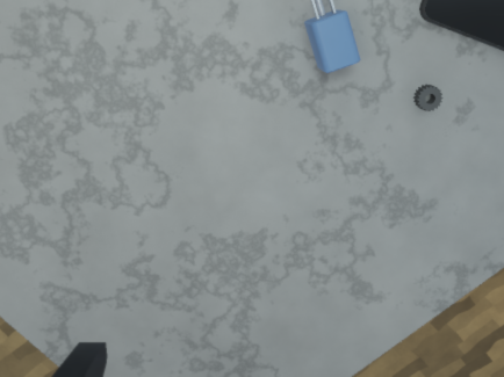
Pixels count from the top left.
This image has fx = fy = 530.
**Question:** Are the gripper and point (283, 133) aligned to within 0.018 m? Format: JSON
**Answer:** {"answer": false}

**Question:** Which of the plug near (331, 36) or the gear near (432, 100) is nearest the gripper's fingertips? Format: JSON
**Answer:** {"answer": "plug"}

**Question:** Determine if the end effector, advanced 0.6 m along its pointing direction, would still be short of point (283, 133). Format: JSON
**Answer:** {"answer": false}

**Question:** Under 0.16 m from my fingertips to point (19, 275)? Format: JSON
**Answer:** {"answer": false}

